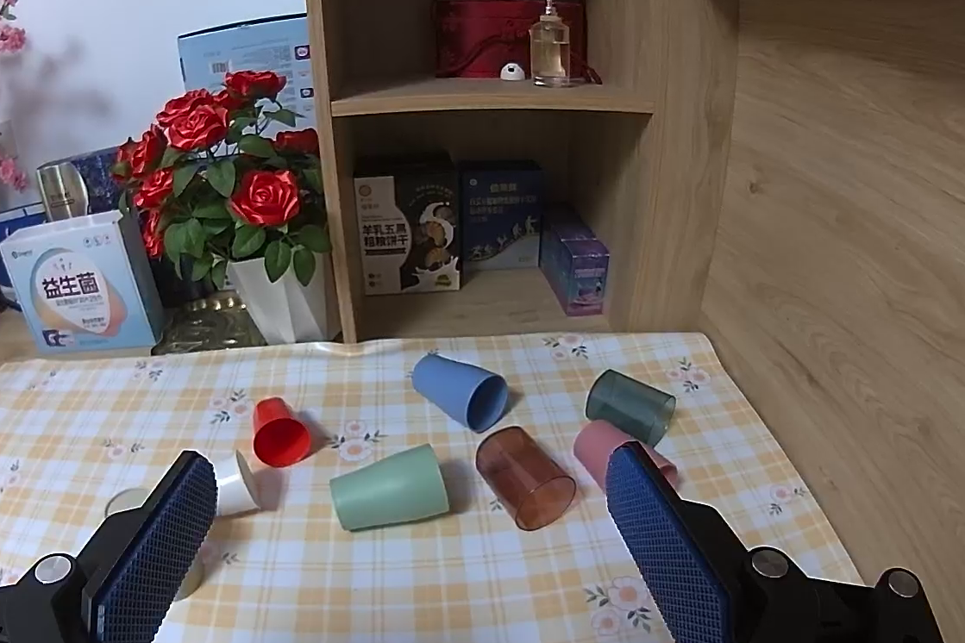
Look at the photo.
If the image were rotated 90 degrees clockwise, would the green cup @ column 397, row 489 be below or above the pink cup @ column 594, row 446?
a: above
b: below
a

If every pixel's x is replaced by image width minus x, does the pink cup @ column 594, row 446 then sit to the right or left of the green cup @ column 397, row 489?
a: right
b: left
b

